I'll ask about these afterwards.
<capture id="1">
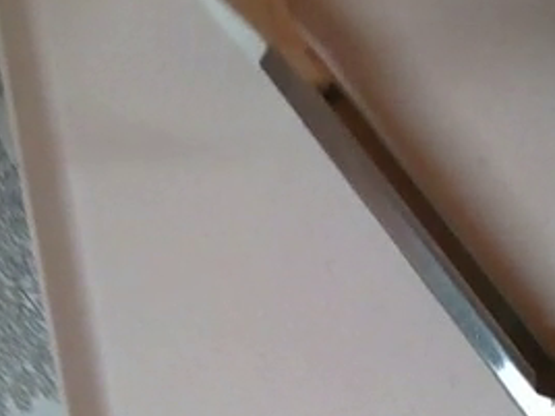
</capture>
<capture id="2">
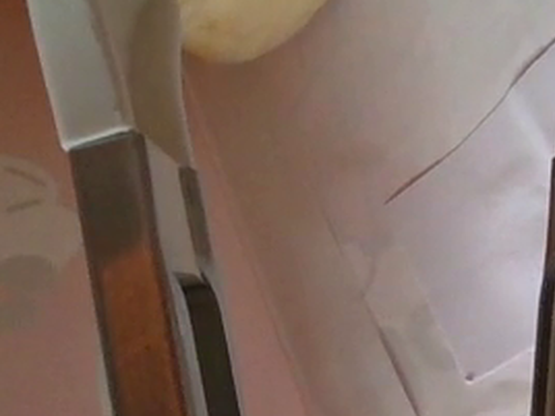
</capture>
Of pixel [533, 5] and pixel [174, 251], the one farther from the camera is pixel [533, 5].
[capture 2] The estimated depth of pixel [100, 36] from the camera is 7.9 centimeters.
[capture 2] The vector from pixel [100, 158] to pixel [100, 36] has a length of 1.1 centimeters.
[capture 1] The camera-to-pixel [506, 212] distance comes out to 19.2 centimeters.
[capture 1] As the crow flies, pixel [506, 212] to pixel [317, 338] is 6.5 centimeters.
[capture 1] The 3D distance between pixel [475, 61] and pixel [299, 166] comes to 5.7 centimeters.
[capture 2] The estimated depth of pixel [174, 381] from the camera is 7.3 centimeters.
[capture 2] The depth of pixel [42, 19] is 8.0 centimeters.
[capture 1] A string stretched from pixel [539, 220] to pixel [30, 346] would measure 19.2 centimeters.
